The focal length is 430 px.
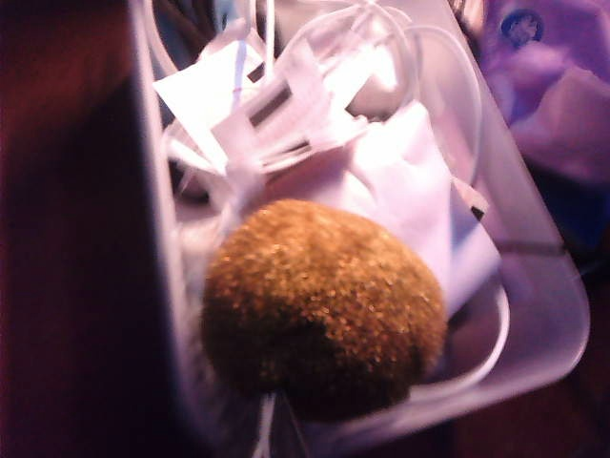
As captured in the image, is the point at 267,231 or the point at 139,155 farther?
the point at 139,155

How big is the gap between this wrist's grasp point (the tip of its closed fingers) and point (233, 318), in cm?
1.9

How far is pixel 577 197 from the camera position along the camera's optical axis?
29.9 cm

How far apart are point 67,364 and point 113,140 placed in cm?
11.3

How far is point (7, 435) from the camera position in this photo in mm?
163

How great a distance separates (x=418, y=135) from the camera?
0.159 metres

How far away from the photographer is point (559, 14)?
263 millimetres

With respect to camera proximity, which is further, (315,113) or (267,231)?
(315,113)

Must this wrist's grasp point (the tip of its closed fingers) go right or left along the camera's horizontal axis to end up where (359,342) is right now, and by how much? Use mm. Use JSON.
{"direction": "right", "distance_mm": 20}

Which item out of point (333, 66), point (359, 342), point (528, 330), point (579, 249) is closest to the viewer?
point (359, 342)

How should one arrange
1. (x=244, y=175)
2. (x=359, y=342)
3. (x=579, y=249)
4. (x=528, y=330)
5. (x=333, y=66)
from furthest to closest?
(x=579, y=249)
(x=333, y=66)
(x=528, y=330)
(x=244, y=175)
(x=359, y=342)

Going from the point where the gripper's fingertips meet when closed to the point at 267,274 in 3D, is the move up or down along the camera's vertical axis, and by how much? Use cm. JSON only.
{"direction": "up", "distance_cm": 2.6}

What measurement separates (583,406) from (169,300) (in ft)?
0.769

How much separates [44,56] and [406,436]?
271 millimetres

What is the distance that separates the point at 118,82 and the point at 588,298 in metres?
0.314

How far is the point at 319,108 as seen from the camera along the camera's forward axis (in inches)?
6.21

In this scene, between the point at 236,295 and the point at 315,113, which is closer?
the point at 236,295

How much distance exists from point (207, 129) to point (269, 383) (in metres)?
0.100

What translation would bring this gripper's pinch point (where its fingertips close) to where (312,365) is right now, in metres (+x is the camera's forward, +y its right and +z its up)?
(0.004, 0.009, 0.006)

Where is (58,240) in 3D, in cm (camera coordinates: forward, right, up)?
(19.8, -11.5, -0.6)

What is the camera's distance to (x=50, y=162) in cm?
21.2

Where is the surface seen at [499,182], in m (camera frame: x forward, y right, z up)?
(0.201, 0.087, 0.021)

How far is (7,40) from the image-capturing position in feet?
0.759

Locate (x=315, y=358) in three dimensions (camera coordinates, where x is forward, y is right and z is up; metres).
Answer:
(0.099, 0.001, -0.030)

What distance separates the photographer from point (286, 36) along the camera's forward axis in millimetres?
221

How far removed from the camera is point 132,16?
0.868ft

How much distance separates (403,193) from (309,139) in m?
0.038
